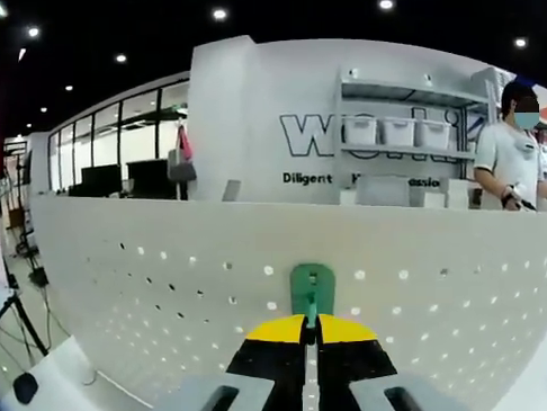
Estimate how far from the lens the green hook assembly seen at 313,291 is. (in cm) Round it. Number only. 13
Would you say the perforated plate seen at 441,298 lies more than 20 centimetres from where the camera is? Nope.
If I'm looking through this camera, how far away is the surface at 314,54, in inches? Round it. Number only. 89
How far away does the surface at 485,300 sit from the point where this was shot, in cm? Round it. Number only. 10
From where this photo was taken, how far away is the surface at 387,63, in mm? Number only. 2065
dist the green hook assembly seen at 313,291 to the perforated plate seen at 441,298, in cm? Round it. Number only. 8
